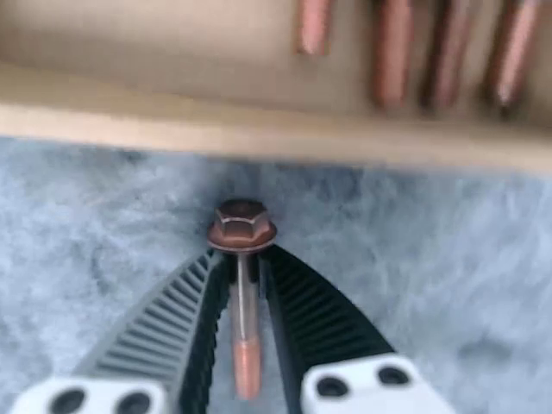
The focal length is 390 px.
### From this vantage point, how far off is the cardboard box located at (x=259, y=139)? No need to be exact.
In camera coordinates, the cardboard box located at (x=259, y=139) has a depth of 0.08 meters.

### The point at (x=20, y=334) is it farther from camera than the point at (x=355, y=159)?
Yes

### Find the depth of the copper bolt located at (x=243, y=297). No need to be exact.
The copper bolt located at (x=243, y=297) appears at a camera distance of 0.12 meters.

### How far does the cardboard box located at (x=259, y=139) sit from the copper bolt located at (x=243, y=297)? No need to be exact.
The segment joining the copper bolt located at (x=243, y=297) and the cardboard box located at (x=259, y=139) has a length of 0.06 meters.

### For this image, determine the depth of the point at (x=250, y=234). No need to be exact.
The point at (x=250, y=234) lies at roughly 0.11 meters from the camera.

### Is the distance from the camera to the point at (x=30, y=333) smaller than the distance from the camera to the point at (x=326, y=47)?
No

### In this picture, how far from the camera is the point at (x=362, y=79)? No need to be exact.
Along the camera's viewing axis, the point at (x=362, y=79) is 0.12 meters out.

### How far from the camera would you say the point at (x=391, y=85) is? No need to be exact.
The depth at the point at (x=391, y=85) is 0.11 meters.

